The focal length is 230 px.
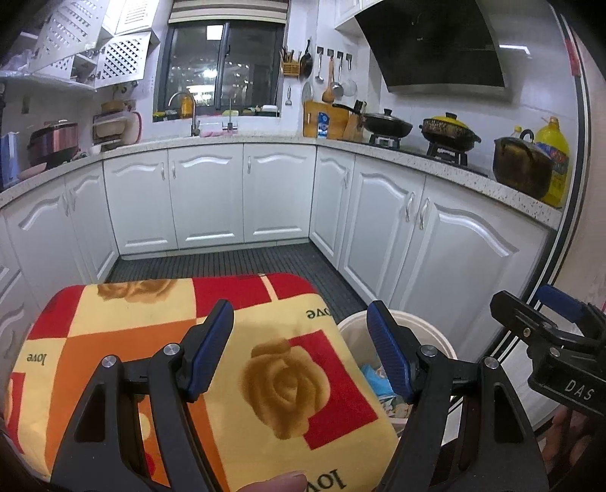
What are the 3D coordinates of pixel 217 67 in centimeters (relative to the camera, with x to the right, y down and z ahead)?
(-69.5, -154.3, 146.3)

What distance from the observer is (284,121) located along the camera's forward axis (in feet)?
5.745

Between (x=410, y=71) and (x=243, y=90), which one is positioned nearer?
(x=410, y=71)

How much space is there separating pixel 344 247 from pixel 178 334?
1031 mm

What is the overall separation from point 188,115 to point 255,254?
1223 mm

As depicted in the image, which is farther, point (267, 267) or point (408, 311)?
point (267, 267)

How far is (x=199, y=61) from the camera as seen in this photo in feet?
4.523

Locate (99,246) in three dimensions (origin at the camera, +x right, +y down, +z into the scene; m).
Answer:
(-1.151, -0.009, 0.981)

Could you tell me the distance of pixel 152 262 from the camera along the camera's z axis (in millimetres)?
1323

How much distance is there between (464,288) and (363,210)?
1.939 feet

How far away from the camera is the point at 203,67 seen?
142.3 centimetres

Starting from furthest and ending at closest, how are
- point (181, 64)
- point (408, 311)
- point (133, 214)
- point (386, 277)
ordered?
point (181, 64) → point (133, 214) → point (386, 277) → point (408, 311)

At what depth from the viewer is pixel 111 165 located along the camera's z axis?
99.3 centimetres

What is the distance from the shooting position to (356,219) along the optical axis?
42.97 inches

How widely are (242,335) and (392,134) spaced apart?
4.144 ft

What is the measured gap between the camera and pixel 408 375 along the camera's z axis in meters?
0.067

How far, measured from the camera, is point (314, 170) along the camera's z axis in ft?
4.839

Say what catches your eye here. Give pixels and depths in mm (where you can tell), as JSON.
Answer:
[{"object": "cloth", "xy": [151, 322], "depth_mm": 299}, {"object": "yellow oil bottle", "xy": [555, 159]}]
